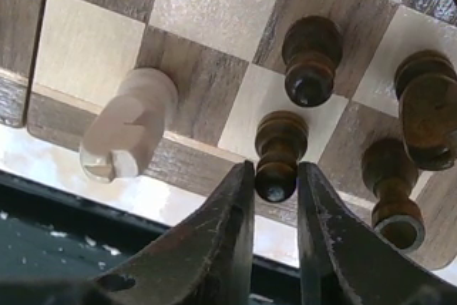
Q: If the gripper wants to steer clear of the knight at pixel <433, 110>, which way should it move laterally?
A: Left.
Q: Pick the knight at pixel <433, 110> as your reference: is the dark pawn at pixel <281, 141> to the left or to the right in the frame?
A: Left.
